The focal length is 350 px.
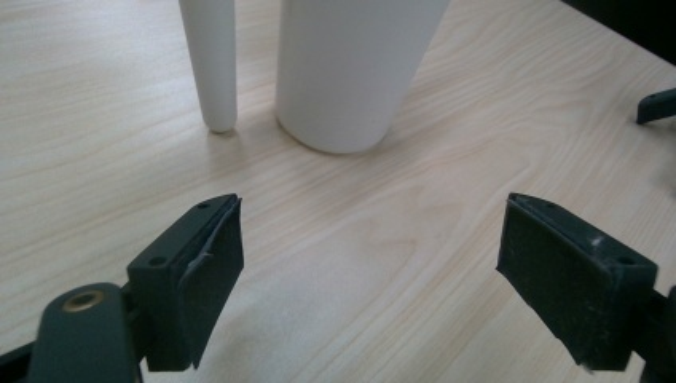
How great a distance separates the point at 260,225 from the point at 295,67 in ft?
0.246

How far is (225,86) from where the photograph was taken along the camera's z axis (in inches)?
6.45

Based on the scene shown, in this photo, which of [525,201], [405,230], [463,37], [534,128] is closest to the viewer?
[525,201]

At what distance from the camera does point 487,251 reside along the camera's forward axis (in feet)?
0.588

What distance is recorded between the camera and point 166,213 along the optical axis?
0.504 ft

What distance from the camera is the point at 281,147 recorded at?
19.1 centimetres

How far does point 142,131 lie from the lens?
0.580ft

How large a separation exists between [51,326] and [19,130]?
0.158 metres

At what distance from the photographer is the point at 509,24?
0.358 m

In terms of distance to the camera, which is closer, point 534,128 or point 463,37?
point 534,128

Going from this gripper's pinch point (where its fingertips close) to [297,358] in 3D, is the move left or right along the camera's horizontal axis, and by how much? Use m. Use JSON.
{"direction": "left", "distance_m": 0.025}

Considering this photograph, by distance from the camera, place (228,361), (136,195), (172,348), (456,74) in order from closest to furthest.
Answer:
(172,348) → (228,361) → (136,195) → (456,74)

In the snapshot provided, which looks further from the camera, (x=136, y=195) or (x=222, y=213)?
(x=136, y=195)

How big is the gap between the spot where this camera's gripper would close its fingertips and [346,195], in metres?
0.068

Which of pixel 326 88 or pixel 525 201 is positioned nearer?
pixel 525 201

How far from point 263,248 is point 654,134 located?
1.102ft

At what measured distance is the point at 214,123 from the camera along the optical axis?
7.09 inches

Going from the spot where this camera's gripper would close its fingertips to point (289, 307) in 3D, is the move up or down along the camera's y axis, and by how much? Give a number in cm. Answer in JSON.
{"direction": "down", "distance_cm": 4.0}

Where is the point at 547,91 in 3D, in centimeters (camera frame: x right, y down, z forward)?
(17.8, -8.5, 29.3)

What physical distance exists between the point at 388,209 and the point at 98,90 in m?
0.170

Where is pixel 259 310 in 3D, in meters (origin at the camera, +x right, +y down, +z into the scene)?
(-0.032, 0.047, 0.138)

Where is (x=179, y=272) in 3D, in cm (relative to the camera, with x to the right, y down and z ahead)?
(-3.0, 1.5, 6.5)

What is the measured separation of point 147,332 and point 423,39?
0.141 meters

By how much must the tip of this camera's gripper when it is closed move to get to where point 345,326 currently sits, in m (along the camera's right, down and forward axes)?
(-0.007, 0.048, 0.028)

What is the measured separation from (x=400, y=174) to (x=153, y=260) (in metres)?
0.152

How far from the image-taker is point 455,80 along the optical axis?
10.61 inches

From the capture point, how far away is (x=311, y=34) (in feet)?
0.465
